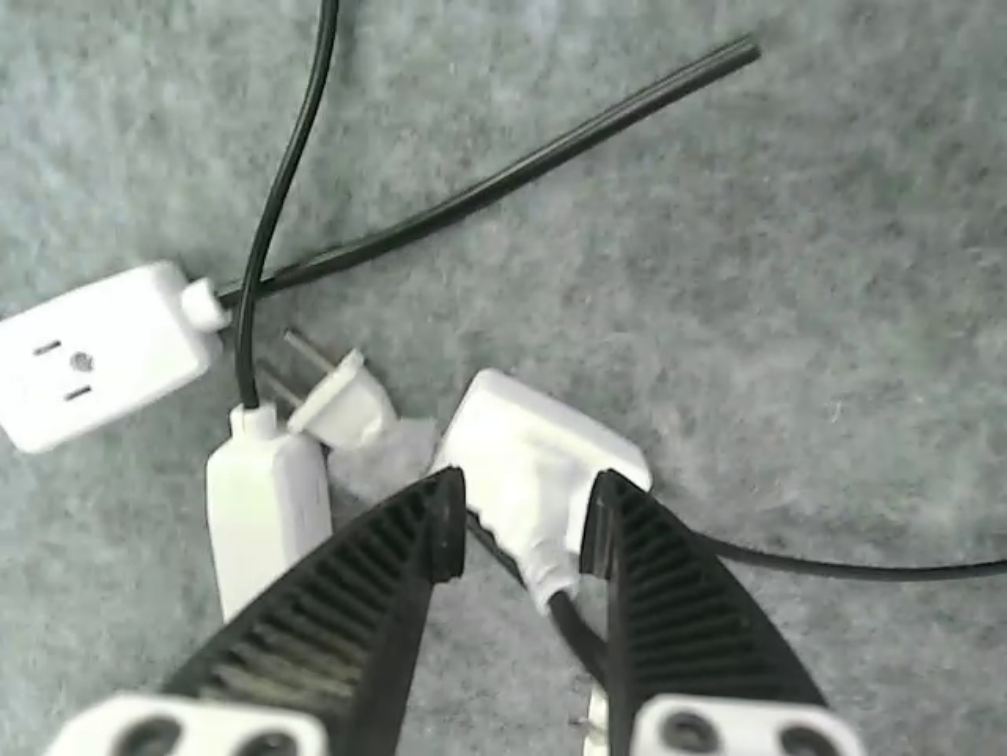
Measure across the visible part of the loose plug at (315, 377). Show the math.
Physical span ≈ 3.5 cm
Edge pixels: (286, 331), (360, 446)
Span in pixels = √((360 - 286)² + (446 - 331)²) = 137 px
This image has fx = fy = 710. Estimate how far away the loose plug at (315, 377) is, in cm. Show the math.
Depth = focal length · physical span / span in pixels = 710 · 3.5 / 137 = 18.1 cm
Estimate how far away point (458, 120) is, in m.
0.162
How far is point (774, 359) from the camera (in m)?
0.177
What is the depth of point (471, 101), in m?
0.160
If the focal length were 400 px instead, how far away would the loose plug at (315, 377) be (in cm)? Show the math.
Depth = focal length · physical span / span in pixels = 400 · 3.5 / 137 = 10.2 cm
